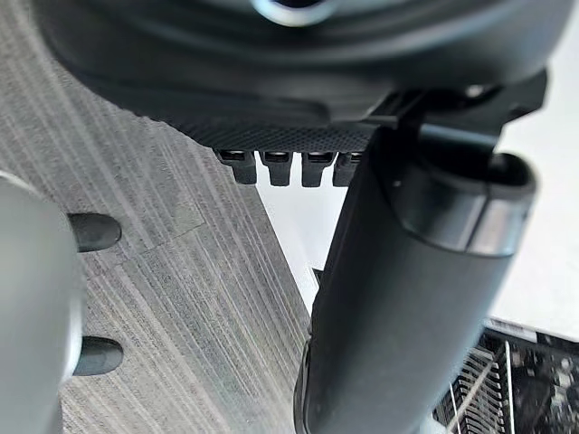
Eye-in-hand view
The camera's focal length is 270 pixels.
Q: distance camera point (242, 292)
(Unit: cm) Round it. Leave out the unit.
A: 68
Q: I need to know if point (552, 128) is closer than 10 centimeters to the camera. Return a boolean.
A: False
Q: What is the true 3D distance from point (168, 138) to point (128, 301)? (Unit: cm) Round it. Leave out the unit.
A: 33
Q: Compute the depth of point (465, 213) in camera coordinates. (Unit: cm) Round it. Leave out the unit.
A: 4
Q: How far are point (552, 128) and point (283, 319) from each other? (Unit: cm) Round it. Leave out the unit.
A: 68
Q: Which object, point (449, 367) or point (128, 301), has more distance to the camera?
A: point (128, 301)
